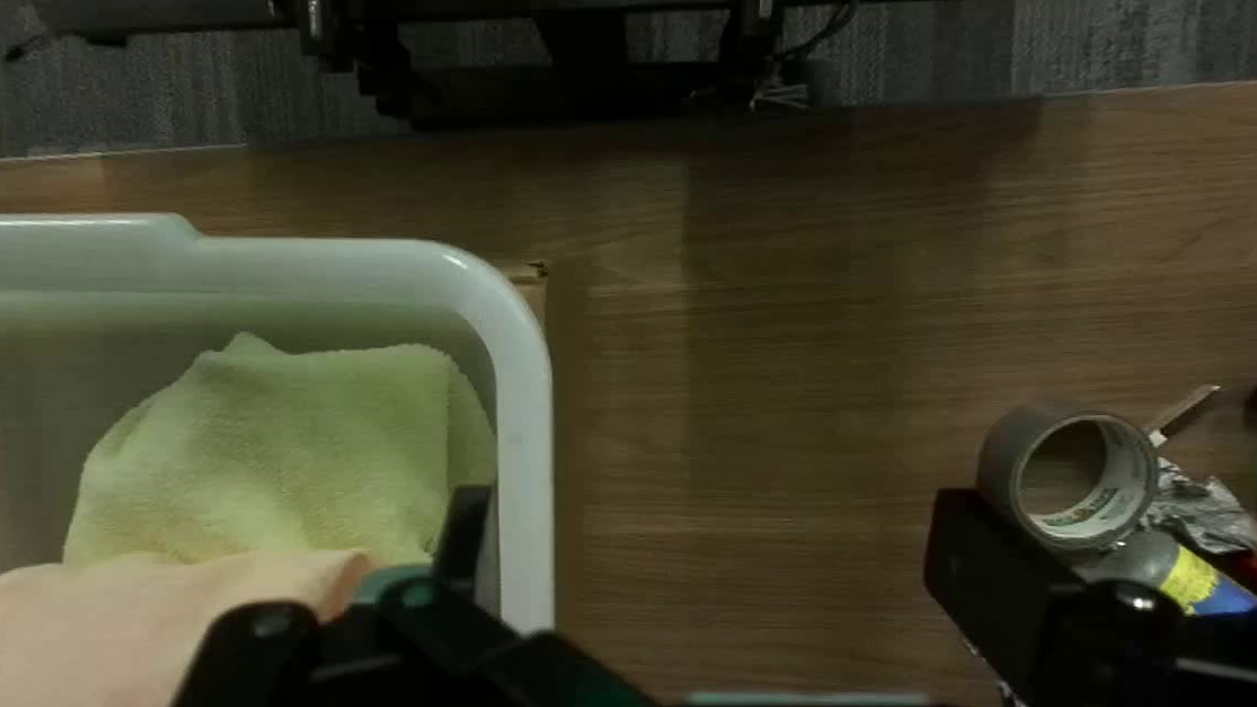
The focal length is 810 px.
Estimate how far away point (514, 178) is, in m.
0.534
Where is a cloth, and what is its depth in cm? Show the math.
Position in the image: (307, 451)
Edges: (279, 549), (280, 350)
Size in the image = sqrt((280 - 279)^2 + (549 - 350)^2) = 199 px
Actual size ≈ 6.1 cm
Distance from the camera = focal length * actual size / size in the image = 810 * 6.1 / 199 = 24.8 cm
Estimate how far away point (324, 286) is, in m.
0.205
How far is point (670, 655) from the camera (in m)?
0.591
